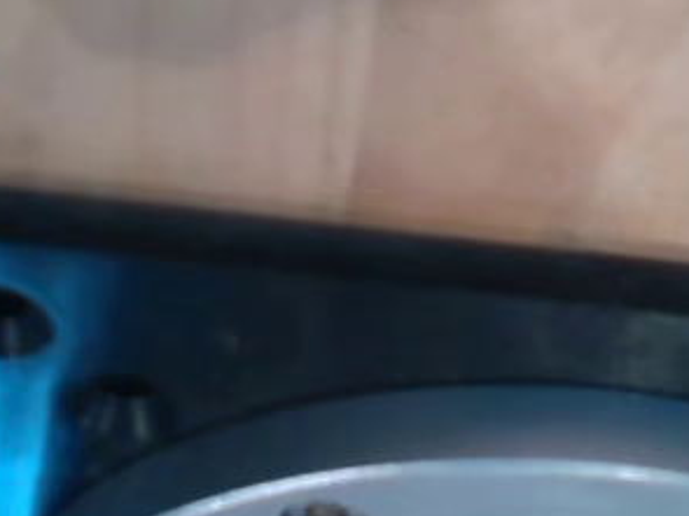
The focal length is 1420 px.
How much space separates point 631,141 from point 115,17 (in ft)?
0.151

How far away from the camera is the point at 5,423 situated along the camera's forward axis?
0.153m

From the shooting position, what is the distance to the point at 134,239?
0.435 feet

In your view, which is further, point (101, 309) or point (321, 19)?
point (101, 309)

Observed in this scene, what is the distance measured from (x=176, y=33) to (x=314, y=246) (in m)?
0.027

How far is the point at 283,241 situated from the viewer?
0.440 ft

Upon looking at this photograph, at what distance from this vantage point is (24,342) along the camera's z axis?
0.466ft

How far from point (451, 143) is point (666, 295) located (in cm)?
2.7

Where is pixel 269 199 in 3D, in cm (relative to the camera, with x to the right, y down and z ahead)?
(-0.7, -0.5, 13.3)

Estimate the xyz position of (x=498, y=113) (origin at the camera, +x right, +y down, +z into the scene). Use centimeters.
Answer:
(1.3, -1.3, 12.3)

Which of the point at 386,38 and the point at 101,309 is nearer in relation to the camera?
the point at 386,38

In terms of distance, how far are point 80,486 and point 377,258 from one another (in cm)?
4.3

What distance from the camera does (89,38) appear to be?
0.388 feet

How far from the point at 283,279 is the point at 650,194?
0.035 metres

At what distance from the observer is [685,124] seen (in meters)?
0.123

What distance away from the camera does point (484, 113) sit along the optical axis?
12.3 centimetres

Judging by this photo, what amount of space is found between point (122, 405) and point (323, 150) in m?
0.039

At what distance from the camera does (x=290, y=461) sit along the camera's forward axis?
0.138m

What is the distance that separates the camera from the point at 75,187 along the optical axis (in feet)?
0.434

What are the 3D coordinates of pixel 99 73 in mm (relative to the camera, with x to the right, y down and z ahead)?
(-21, -16, 121)

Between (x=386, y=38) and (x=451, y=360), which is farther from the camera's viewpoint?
(x=451, y=360)
